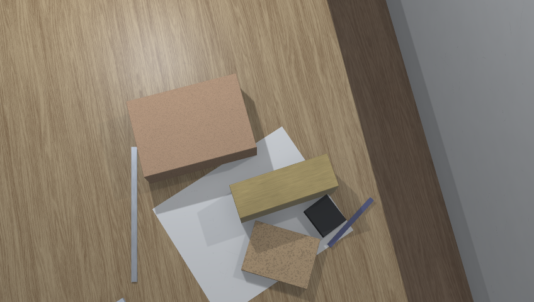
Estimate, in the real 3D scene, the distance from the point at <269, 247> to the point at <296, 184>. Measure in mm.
139
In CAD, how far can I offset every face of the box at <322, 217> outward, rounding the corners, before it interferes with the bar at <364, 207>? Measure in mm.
4
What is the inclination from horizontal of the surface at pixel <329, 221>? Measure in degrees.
0
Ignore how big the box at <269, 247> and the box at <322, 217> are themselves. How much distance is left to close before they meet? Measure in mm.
8
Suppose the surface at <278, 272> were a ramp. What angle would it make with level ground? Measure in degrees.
0
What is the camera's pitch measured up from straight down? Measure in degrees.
13
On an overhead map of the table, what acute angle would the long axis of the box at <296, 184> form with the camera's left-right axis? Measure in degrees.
18
